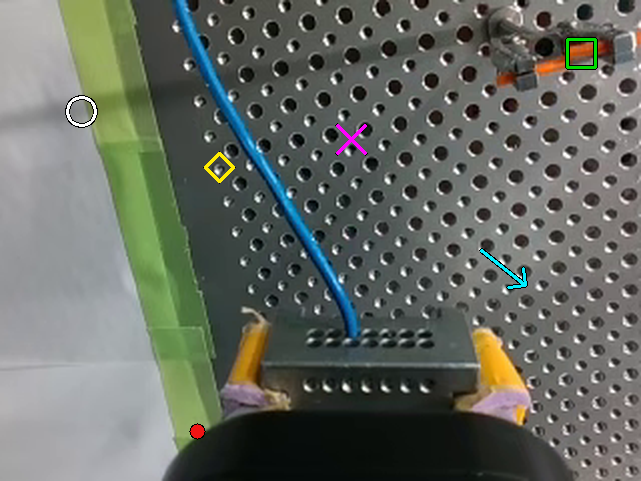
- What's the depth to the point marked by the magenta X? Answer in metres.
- 0.344 m
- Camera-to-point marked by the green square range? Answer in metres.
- 0.163 m
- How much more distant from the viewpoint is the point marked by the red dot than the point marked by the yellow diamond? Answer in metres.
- 0.078 m
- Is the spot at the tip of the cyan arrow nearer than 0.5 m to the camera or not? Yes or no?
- yes
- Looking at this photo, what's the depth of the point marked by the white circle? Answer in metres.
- 0.368 m
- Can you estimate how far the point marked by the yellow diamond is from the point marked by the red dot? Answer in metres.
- 0.201 m
